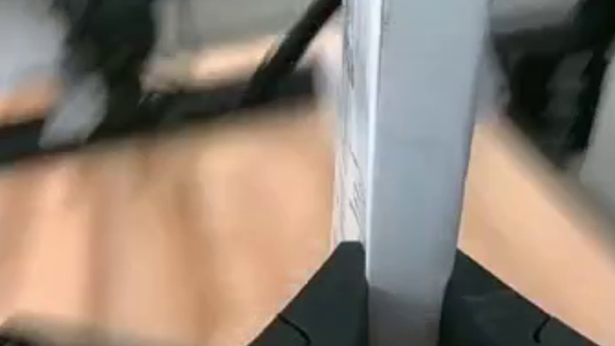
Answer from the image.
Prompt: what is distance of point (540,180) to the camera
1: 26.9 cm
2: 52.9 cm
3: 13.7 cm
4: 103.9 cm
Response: 2: 52.9 cm

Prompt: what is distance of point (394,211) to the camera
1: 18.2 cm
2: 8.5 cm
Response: 2: 8.5 cm

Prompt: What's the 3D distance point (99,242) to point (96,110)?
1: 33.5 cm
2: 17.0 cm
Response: 2: 17.0 cm

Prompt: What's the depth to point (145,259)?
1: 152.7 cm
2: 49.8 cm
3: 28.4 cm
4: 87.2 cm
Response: 2: 49.8 cm

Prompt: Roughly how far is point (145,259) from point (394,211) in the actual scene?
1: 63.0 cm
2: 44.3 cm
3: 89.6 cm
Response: 2: 44.3 cm

